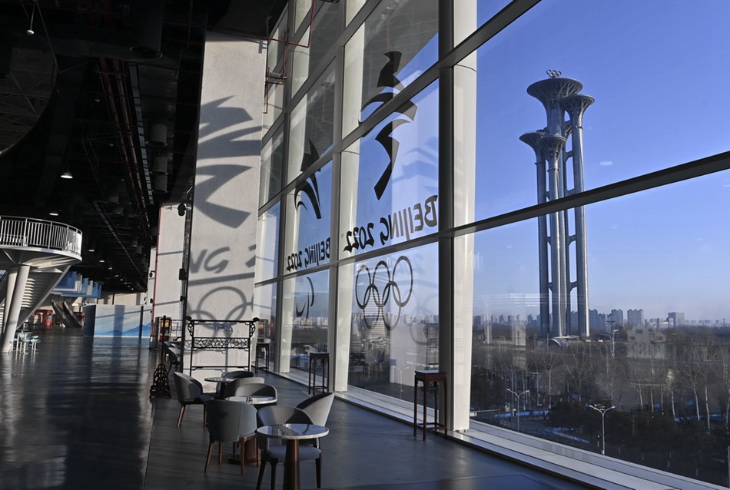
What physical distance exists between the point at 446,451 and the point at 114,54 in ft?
28.0

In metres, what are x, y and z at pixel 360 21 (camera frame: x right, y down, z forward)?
(-0.07, -3.90, 9.64)

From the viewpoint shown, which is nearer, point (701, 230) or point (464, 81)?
point (701, 230)

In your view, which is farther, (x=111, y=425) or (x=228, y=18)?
(x=228, y=18)

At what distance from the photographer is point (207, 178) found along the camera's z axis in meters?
10.4

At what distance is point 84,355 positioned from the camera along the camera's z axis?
18.9m

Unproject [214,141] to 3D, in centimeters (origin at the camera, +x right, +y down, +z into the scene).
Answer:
(-285, -196, 1051)

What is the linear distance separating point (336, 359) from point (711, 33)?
767 cm

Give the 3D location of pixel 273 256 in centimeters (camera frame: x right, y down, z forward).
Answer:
(-251, 30, 1512)

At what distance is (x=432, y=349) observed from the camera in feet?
23.5

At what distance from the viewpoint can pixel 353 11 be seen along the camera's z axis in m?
10.1

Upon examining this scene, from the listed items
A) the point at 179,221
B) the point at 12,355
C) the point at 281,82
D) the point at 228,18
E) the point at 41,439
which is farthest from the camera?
the point at 179,221

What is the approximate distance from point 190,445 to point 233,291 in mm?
4596

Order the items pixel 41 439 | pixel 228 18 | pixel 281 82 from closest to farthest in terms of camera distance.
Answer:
1. pixel 41 439
2. pixel 228 18
3. pixel 281 82

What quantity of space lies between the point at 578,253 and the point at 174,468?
4.12 meters

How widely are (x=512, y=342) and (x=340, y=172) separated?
17.7 feet

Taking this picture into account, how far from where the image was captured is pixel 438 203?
6.94 m

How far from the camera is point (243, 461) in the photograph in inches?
192

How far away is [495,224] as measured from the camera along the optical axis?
19.6 ft

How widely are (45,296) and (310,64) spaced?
17934 millimetres

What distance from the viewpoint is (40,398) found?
8.95 metres

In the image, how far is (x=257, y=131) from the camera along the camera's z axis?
10.8m
